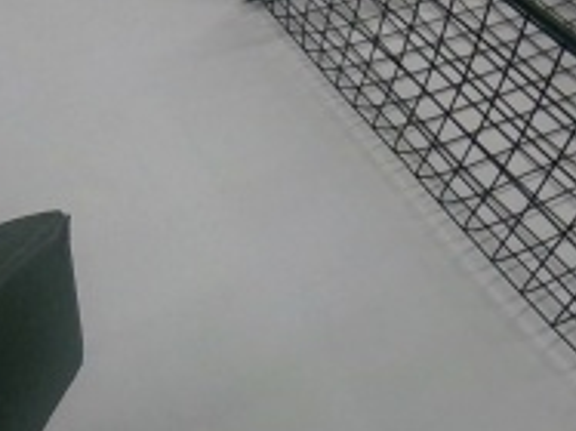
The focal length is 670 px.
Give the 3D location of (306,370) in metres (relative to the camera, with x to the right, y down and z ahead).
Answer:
(0.005, 0.041, 0.175)

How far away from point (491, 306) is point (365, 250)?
0.041 metres

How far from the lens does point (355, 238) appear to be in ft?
0.683

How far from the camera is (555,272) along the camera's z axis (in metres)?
0.205

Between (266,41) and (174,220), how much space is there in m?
0.105

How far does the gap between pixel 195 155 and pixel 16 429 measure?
6.23 inches

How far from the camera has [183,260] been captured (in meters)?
0.197

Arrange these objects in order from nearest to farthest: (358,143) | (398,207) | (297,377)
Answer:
(297,377), (398,207), (358,143)

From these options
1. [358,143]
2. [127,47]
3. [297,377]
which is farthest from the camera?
[127,47]

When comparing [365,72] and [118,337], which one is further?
[365,72]

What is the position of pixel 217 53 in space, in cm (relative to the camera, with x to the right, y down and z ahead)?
(-2.8, -6.3, 27.0)

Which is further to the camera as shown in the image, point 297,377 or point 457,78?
point 457,78

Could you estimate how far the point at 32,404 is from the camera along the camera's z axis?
8.1 cm

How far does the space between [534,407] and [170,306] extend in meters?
0.102

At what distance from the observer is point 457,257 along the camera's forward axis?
206 millimetres

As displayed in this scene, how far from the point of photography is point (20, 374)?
78 mm

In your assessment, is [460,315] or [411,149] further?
[411,149]

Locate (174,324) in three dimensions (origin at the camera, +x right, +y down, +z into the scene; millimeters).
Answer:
(-31, 30, 182)

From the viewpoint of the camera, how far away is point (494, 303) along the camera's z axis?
19.5 cm

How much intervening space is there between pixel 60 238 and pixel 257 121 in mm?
161

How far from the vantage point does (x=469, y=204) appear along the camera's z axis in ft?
0.733

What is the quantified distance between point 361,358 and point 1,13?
0.205m

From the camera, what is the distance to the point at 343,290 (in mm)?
194
